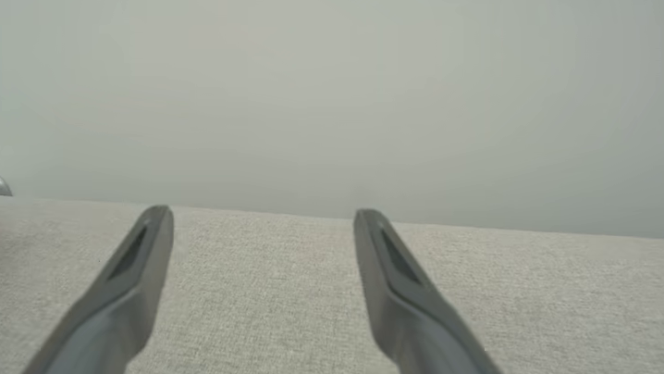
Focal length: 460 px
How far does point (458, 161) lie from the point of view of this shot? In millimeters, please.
550 mm.
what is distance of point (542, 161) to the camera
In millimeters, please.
About 536 mm from the camera.
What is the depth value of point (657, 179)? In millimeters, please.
526 mm.
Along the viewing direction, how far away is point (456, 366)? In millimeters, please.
I'd say 72 mm.
